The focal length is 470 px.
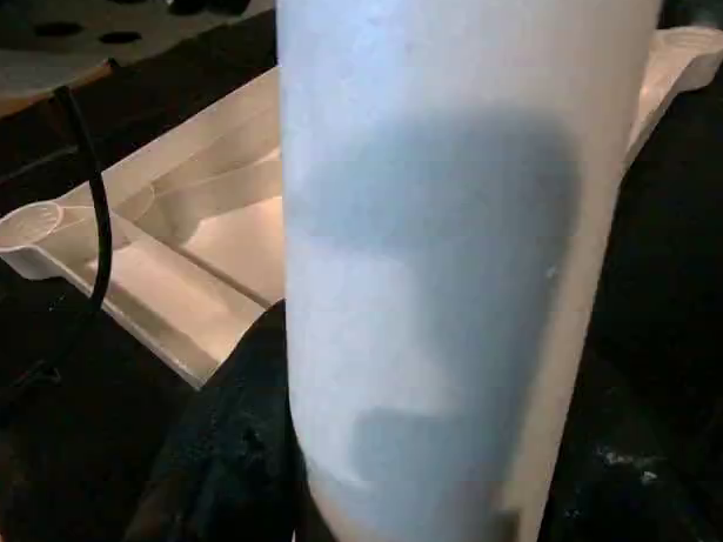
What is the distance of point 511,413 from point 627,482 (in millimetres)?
18

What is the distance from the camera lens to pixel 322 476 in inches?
2.78

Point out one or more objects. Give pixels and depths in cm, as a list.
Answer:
- leg (437, 227): 5.1 cm

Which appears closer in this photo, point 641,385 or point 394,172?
point 394,172

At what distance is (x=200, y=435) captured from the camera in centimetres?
6.3

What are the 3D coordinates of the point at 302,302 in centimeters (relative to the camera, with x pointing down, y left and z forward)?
(0.4, 0.8, 6.3)

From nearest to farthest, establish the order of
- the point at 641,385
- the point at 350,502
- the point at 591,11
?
the point at 591,11 < the point at 350,502 < the point at 641,385

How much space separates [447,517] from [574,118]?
0.057 meters

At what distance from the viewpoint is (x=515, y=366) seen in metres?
0.058

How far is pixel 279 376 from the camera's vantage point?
0.074 meters

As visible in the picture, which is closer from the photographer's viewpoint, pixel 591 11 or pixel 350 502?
pixel 591 11

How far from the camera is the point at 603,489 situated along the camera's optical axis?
0.208ft

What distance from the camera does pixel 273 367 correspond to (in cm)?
7.5

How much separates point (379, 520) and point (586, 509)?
0.030 metres

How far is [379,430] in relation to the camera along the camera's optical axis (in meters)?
0.062

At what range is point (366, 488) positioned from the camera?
67 mm

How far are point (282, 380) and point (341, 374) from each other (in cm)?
1.6

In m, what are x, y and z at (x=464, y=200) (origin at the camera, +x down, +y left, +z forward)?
(-0.008, -0.011, 0.050)
